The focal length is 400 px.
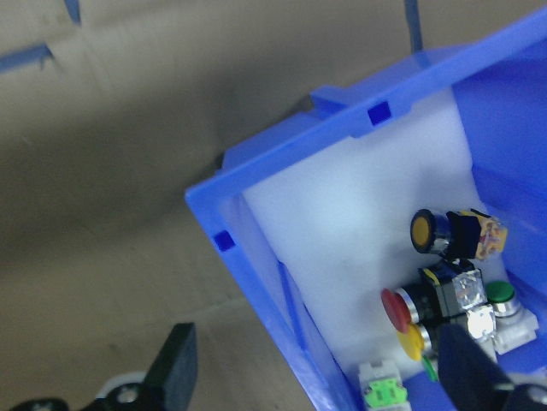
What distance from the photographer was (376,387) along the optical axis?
1.177 ft

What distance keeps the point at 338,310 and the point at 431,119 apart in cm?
18.5

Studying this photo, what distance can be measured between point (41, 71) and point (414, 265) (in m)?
0.338

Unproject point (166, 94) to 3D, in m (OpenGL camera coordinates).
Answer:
(-0.083, 0.083, -0.295)

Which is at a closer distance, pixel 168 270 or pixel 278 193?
pixel 278 193

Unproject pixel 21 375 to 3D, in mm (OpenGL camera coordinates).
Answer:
(-233, -155, -359)

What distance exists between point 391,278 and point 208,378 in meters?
0.199

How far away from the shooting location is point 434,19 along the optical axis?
29.8 centimetres

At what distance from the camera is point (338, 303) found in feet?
1.189

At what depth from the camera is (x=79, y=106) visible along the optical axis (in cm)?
29.1

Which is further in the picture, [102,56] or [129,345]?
[129,345]

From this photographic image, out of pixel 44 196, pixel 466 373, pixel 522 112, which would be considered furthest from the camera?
pixel 44 196

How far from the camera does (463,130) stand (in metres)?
0.321

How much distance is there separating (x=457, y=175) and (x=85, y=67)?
304 mm

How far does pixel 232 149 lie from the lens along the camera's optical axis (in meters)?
0.305

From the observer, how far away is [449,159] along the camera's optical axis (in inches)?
12.94

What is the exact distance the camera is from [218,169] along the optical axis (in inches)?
12.47

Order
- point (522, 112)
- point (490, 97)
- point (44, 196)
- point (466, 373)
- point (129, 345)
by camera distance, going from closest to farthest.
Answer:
point (466, 373) → point (522, 112) → point (490, 97) → point (44, 196) → point (129, 345)

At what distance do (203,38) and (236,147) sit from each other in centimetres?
8.1

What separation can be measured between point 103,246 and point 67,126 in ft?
0.326

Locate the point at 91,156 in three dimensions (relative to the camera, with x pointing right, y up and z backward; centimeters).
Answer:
(-14.3, 3.8, -30.4)

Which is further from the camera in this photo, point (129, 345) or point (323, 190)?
point (129, 345)

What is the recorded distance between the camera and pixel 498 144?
0.290m
